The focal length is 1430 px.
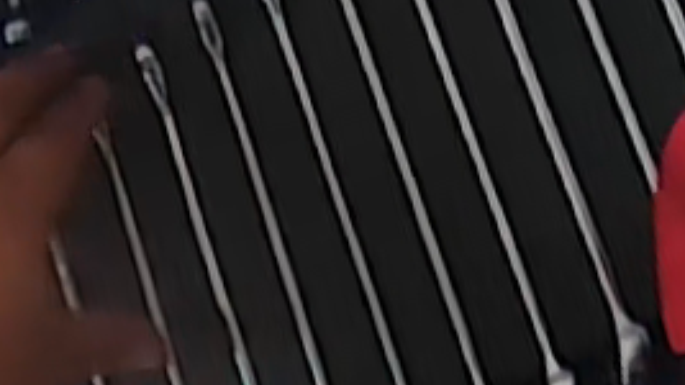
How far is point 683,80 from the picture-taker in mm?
511

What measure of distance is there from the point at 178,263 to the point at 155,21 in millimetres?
87

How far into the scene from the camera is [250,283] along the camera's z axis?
19.63 inches

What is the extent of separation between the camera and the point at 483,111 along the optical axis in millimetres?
512

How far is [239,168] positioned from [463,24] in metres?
0.096

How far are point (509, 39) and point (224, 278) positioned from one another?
0.134 metres

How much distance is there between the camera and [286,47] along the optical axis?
0.516m

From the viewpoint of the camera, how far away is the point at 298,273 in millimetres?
499

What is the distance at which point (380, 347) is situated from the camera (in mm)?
493

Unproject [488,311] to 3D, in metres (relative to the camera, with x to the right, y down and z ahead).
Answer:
(0.051, 0.041, 0.494)

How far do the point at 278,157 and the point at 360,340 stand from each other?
71mm

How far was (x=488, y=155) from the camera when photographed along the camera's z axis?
509 millimetres

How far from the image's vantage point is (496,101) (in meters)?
0.512

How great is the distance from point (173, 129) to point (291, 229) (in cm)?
5.5

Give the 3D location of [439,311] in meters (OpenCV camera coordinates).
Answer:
(0.034, 0.041, 0.495)

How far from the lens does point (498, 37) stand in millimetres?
518

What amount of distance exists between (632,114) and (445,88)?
0.067m

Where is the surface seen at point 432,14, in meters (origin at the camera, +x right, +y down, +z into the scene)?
(0.033, -0.065, 0.520)
